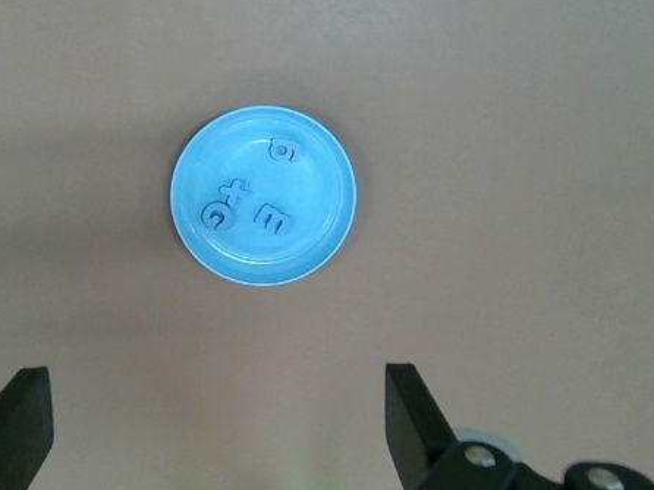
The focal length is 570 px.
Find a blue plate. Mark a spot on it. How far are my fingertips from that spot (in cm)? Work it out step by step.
Where the fingertips would meet: at (218, 374), depth ≈ 16.4 cm
Blue plate: at (263, 184), depth ≈ 62.2 cm
Forward = object depth − fingertip depth = 62.2 − 16.4 = 45.8 cm
Right of the fingertips ≈ 1.9 cm
Down from the fingertips ≈ -4.2 cm
Straight-line distance = √(forward² + right² + down²) = √(45.8² + 1.9² + (-4.2)²) = 46.0 cm
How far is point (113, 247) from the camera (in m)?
0.636
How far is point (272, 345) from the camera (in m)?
0.662
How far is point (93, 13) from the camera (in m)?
0.587
